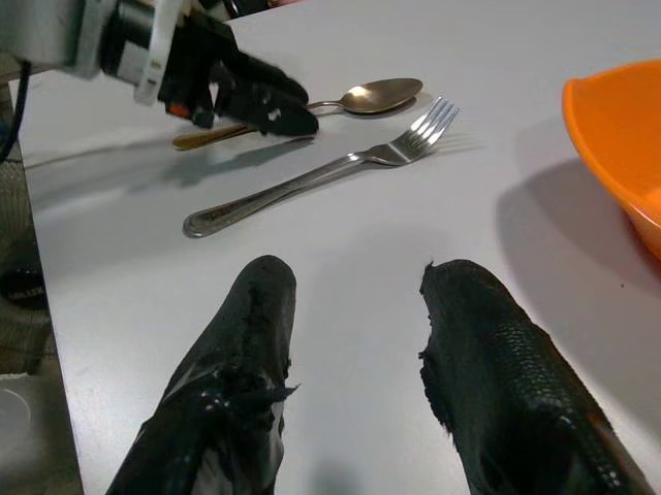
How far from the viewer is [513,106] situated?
1.002 feet

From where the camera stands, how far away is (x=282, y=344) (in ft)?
0.257

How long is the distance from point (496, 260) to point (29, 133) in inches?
14.59

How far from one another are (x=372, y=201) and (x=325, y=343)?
98 millimetres

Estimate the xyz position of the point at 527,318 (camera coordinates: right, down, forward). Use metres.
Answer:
(0.033, 0.012, 0.071)

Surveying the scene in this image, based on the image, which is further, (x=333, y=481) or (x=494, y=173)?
(x=494, y=173)

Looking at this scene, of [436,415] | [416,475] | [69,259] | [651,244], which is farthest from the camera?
[69,259]

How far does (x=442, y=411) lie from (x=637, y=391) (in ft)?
0.417

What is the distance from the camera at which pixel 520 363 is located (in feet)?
0.201

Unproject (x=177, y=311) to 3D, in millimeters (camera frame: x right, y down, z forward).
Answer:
(-76, 33, 207)

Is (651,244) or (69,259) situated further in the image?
(69,259)

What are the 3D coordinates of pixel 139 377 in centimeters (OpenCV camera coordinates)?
(-8.5, 5.9, 18.6)

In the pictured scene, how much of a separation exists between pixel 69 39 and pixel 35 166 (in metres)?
0.139

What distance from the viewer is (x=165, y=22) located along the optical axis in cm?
21.8

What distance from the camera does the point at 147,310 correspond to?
0.688ft

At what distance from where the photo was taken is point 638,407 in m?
0.158

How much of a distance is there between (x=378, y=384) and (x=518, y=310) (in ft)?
0.359

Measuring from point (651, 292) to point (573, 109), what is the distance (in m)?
0.092

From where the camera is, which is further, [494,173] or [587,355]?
[494,173]

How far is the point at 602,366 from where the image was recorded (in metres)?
0.169

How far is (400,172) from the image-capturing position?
0.266 metres

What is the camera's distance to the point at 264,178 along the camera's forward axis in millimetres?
272

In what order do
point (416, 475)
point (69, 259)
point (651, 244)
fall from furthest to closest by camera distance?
point (69, 259) → point (651, 244) → point (416, 475)
